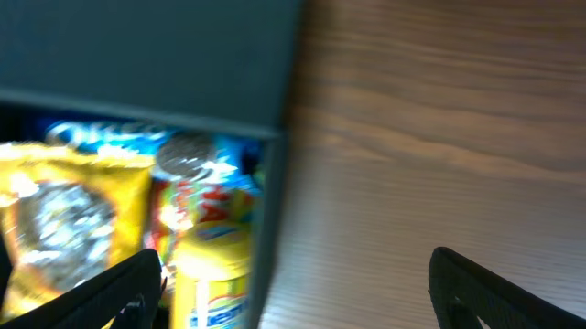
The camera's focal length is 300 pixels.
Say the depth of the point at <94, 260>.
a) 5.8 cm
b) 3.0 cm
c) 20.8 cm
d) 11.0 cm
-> c
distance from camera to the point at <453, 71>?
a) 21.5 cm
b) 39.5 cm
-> a
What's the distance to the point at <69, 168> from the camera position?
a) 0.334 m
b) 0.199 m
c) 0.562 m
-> b
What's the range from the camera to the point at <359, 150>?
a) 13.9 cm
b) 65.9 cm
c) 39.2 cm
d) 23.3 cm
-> d
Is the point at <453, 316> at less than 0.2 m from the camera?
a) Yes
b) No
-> a
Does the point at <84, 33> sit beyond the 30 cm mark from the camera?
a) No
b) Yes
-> a
